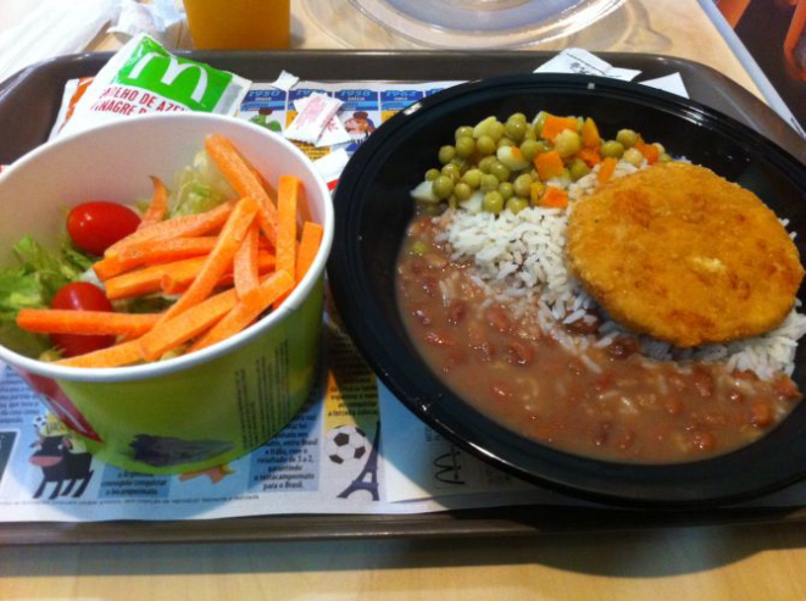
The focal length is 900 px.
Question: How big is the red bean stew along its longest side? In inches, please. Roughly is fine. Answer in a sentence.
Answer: In the real world, the longest dimension of the red bean stew is about 6 inches.

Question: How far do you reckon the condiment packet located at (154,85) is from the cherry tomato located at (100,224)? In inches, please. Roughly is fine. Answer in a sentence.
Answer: The cherry tomato located at (100,224) lies at a distance from the condiment packet located at (154,85) of about 5 inches.

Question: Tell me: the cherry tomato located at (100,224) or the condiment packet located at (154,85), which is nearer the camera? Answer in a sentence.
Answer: In this photo, of the cherry tomato located at (100,224) and the condiment packet located at (154,85), the one closer to the camera is the cherry tomato.

